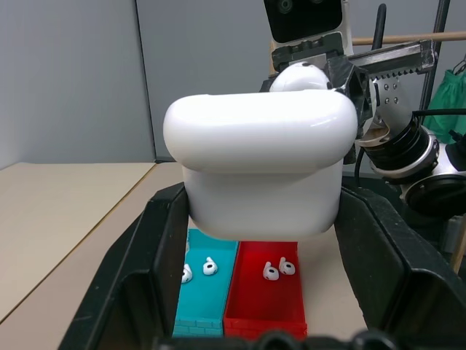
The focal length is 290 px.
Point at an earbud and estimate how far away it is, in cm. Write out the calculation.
Position in the image: (287, 267)
Edges: (280, 262), (294, 273)
Apparent size = √((294 − 280)² + (273 − 262)²) = 18 px
Physical size ≈ 2.0 cm
Depth = focal length × physical size ÷ apparent size = 290 × 2.0 ÷ 18 = 32.2 cm
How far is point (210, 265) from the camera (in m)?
0.345
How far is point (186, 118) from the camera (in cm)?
7.5
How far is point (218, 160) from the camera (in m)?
0.077
